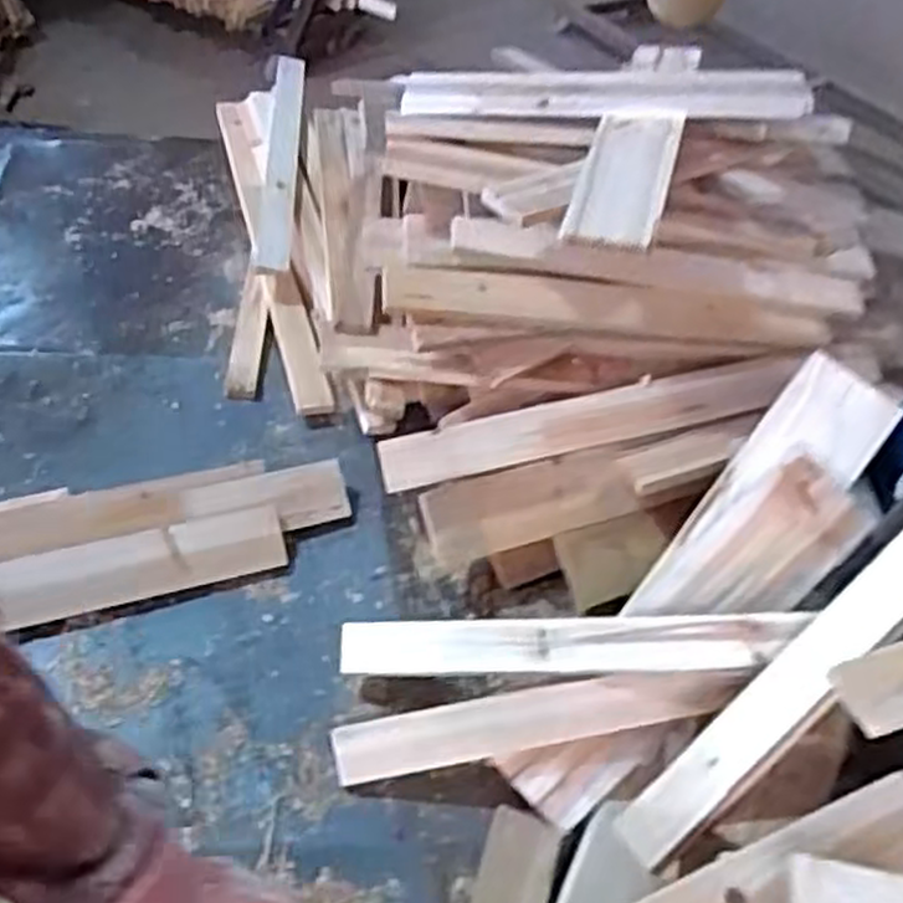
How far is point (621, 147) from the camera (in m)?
0.892
